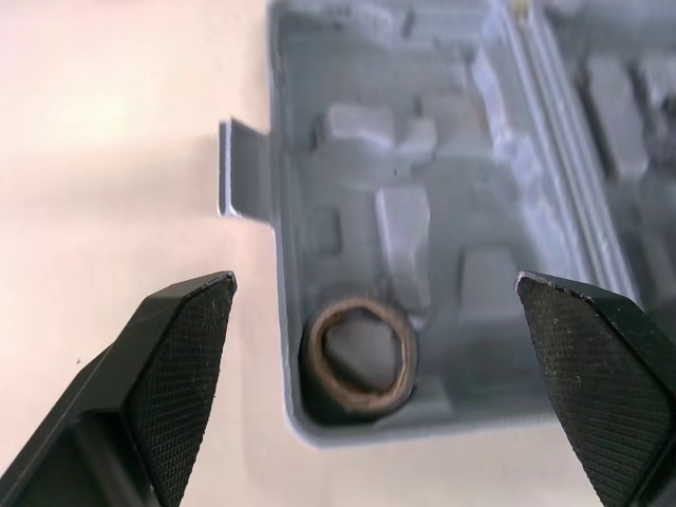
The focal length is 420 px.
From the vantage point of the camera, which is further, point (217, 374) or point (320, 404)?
point (320, 404)

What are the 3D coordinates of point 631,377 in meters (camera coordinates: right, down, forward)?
(0.046, 0.020, 0.064)

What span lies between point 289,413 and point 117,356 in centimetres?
8.2

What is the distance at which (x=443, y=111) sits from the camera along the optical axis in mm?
196

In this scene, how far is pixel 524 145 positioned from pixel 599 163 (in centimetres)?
3.6

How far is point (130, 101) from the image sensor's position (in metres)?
0.189

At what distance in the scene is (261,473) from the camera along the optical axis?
0.141 meters

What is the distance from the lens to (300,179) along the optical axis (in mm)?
175

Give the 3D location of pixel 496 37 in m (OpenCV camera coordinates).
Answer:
(0.078, -0.105, 0.203)

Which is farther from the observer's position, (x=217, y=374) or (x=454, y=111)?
(x=454, y=111)

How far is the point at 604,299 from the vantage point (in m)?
0.075

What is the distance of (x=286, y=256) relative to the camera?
0.155m

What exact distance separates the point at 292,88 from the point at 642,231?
16.7cm

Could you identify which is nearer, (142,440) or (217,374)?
(142,440)

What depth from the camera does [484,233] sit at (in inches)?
6.99

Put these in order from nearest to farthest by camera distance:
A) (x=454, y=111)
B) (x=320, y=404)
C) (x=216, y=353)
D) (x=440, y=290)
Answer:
1. (x=216, y=353)
2. (x=320, y=404)
3. (x=440, y=290)
4. (x=454, y=111)

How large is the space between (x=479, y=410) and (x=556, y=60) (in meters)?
0.160

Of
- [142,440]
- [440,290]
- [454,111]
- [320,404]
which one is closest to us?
[142,440]

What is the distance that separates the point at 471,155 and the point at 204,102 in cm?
12.5

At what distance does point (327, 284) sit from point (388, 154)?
0.064 m

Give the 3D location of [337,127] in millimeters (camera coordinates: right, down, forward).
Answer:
(-1, -53, 177)

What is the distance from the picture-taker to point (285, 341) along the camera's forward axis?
143mm

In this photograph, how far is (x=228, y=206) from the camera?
14.2 cm
